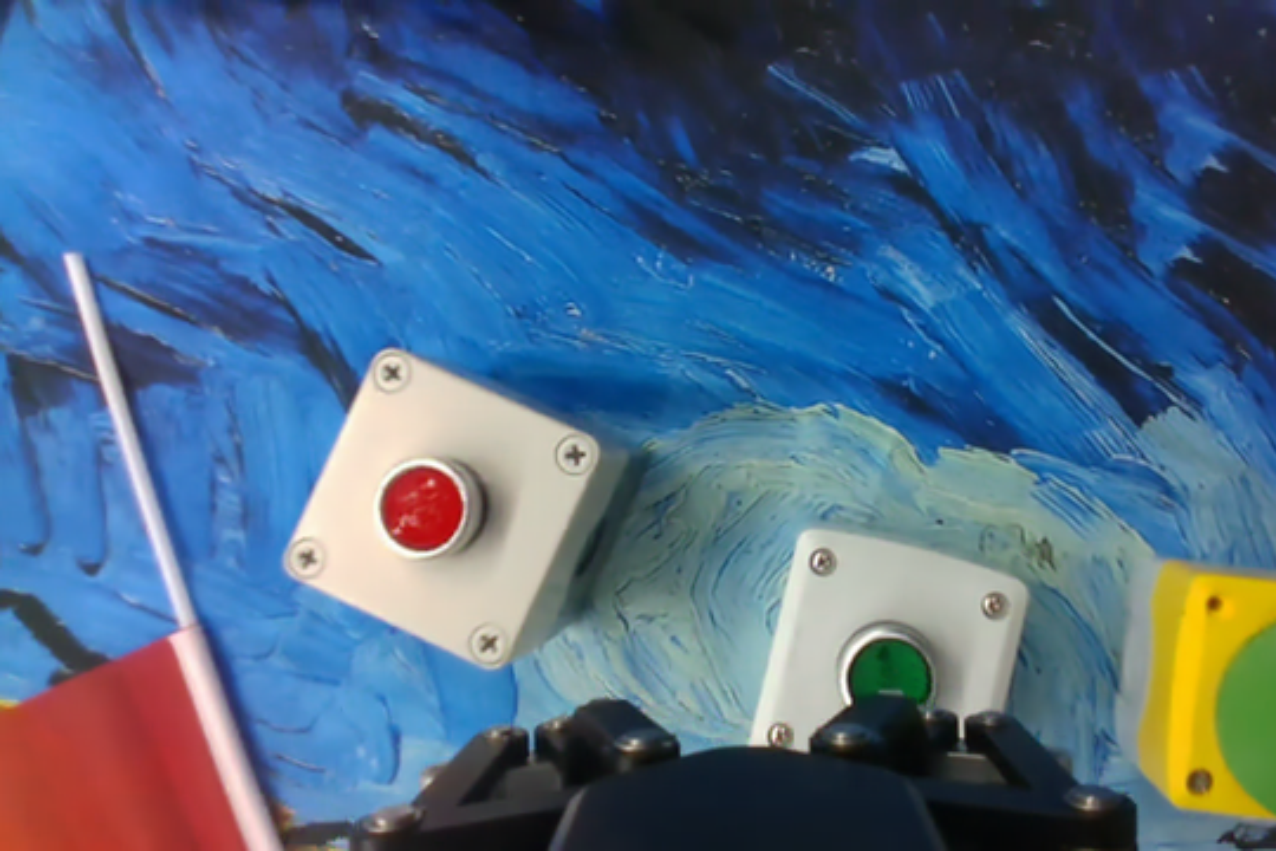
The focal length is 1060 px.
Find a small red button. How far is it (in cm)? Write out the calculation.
Location: (421, 504)
Edge pixels: (422, 464), (422, 554)
Span in the image = 554 − 464 = 90 px
Physical span ≈ 2.5 cm
Distance from the camera = focal length × physical span ÷ span in the image = 1060 × 2.5 ÷ 90 = 29.4 cm
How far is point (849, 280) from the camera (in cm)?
39.0
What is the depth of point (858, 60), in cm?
39.2
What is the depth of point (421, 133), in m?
0.40
